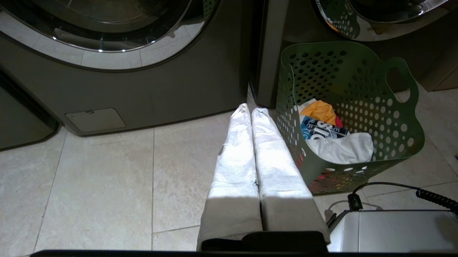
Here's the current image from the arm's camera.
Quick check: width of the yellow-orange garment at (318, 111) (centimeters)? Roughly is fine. Looks like 10 cm.
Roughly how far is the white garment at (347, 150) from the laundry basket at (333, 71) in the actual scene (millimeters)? Somewhere around 270 mm.
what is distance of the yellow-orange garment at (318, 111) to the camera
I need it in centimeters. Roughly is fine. It's about 79 cm away.
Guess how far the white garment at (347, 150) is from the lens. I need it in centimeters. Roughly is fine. The depth is 69 cm.
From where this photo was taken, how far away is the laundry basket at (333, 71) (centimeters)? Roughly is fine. Maybe 78 cm.
